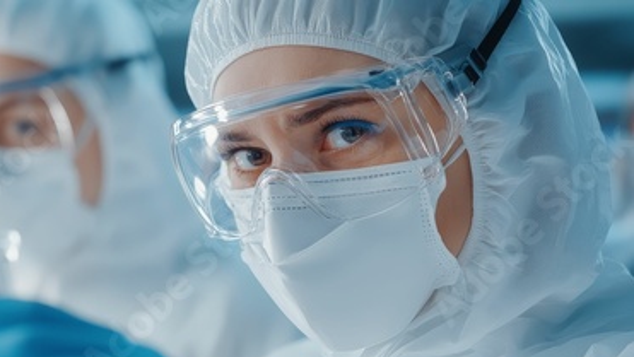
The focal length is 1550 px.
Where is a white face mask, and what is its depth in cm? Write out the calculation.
Position in the image: (352, 253)
Edges: (257, 275), (438, 234)
Size in the image = √((438 − 257)² + (275 − 234)²) = 186 px
Physical size ≈ 10.2 cm
Depth = focal length × physical size / size in the image = 1550 × 10.2 / 186 = 85.0 cm
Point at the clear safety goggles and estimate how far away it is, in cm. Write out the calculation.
Position in the image: (318, 144)
Edges: (181, 178), (465, 110)
Size in the image = √((465 − 181)² + (178 − 110)²) = 292 px
Physical size ≈ 15.9 cm
Depth = focal length × physical size / size in the image = 1550 × 15.9 / 292 = 84.4 cm
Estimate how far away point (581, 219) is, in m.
0.858
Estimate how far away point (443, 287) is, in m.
0.872
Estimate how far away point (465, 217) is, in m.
0.867
